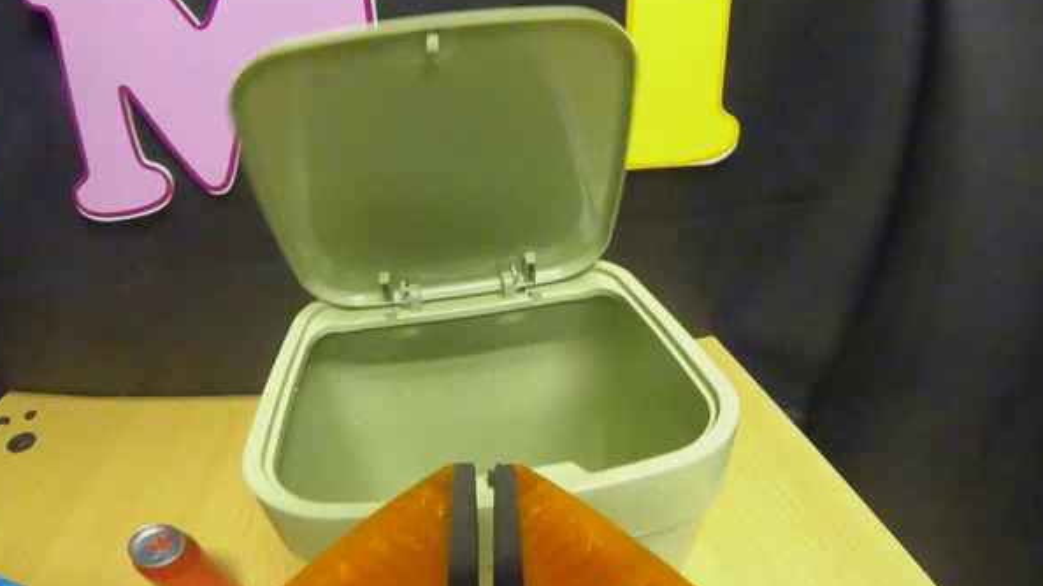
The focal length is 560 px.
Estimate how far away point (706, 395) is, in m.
0.21
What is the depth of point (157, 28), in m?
0.40
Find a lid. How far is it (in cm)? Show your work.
Location: (438, 151)
Edges: (249, 179), (629, 134)
Span in pixels = sqrt((629 - 249)**2 + (179 - 134)**2) = 383 px
Physical span ~ 20.2 cm
Distance = focal length * physical span / span in pixels = 560 * 20.2 / 383 = 29.5 cm
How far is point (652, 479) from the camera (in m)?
0.18
